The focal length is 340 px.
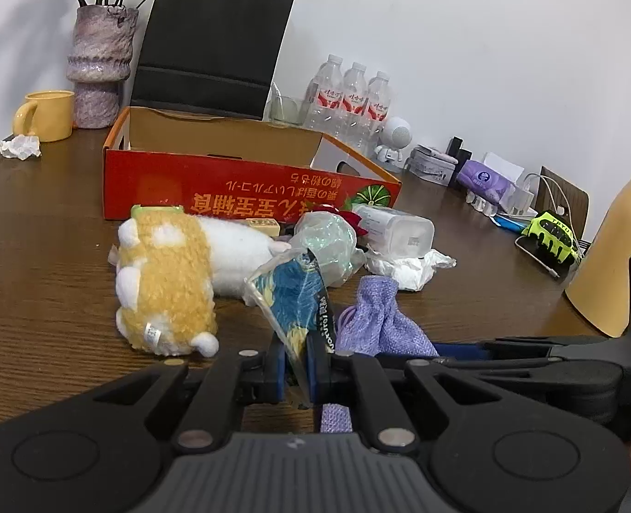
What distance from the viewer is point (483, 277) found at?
423mm

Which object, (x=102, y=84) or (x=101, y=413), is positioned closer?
(x=101, y=413)

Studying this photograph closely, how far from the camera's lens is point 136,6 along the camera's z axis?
486 millimetres

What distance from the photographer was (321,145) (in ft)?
1.852

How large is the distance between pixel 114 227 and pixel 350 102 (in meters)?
0.591

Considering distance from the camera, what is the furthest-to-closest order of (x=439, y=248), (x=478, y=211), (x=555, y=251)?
(x=478, y=211) > (x=555, y=251) > (x=439, y=248)

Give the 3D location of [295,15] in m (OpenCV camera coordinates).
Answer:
(-0.037, -0.518, 0.609)

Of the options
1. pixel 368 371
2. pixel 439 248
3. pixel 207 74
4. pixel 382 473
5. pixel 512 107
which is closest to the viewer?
pixel 382 473

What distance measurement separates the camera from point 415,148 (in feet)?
2.855

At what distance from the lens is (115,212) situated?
0.279m

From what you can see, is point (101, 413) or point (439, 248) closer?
point (101, 413)

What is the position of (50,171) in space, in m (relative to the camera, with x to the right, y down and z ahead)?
(-0.333, -0.107, 0.330)

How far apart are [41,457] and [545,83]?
1.340 meters

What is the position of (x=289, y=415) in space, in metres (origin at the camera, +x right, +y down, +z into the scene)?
(-0.014, 0.088, 0.176)

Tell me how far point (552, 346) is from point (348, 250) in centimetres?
16.3

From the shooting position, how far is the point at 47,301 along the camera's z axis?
0.588 feet

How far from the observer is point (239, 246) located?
0.741ft

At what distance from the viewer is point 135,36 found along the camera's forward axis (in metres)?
0.514

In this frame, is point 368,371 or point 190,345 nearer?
point 368,371

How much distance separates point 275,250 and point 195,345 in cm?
9.0

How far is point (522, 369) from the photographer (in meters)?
0.128

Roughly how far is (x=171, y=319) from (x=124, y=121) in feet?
1.079

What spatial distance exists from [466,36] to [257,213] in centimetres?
82.5
